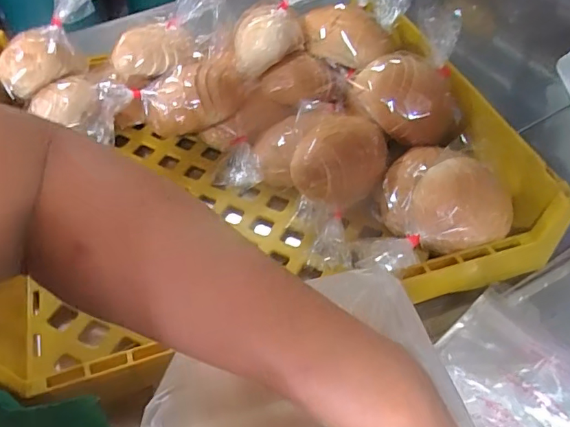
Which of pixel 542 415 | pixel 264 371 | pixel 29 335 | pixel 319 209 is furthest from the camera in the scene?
pixel 319 209

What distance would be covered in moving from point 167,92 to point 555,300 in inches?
19.22

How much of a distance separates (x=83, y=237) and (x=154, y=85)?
43.2cm

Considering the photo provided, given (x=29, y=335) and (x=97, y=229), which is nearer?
(x=97, y=229)

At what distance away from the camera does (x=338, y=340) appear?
0.735ft

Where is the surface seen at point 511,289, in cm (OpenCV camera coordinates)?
(23.9, 8.0, 53.2)

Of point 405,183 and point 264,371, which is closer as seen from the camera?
point 264,371

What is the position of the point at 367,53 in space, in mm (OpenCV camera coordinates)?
(99, -190, 600)

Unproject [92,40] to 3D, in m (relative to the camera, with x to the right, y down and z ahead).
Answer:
(-0.332, -0.298, 0.867)

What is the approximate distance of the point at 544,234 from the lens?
0.492 m

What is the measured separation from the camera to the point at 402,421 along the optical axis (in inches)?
8.31

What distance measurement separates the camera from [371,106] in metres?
0.581

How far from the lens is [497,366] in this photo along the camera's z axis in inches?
18.02

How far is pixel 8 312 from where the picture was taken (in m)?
0.501

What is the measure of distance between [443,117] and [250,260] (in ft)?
1.365

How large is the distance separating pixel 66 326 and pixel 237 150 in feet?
0.910

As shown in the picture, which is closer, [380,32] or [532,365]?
[532,365]

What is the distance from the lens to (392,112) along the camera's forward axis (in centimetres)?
57.8

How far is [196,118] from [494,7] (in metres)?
0.698

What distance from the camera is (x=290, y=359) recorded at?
215mm

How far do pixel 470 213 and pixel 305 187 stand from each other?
0.172 metres

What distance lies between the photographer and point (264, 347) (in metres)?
0.215

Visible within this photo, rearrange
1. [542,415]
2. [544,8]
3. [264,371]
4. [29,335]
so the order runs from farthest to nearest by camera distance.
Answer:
[544,8] > [29,335] > [542,415] > [264,371]
